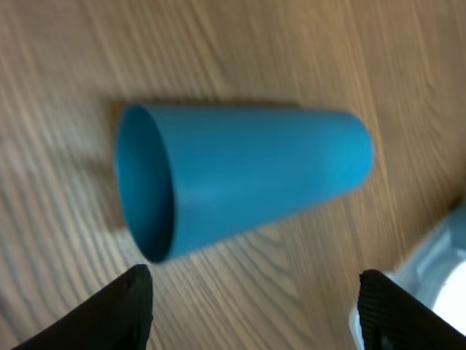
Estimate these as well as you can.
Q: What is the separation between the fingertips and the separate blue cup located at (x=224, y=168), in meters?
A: Around 0.097 m, I'd say.
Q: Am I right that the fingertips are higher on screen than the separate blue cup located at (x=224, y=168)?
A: No.
